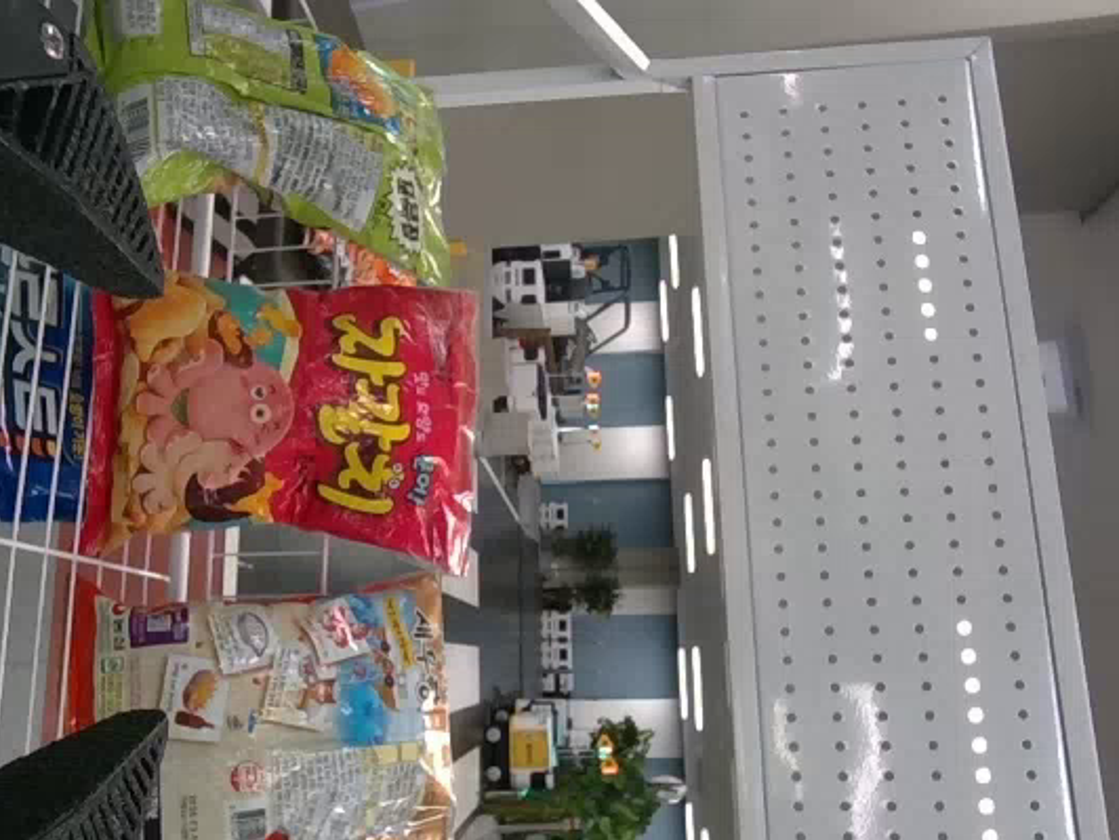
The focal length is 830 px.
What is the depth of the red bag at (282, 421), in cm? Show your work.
Physical size ≈ 21.0 cm
Edges: (96, 411), (472, 432)
Apparent size = √((472 - 96)² + (432 - 411)²) = 377 px
Distance from the camera = focal length · physical size / apparent size = 830 · 21.0 / 377 = 46.2 cm
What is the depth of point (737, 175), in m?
0.53
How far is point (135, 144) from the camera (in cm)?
41.2
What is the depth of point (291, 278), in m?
1.24
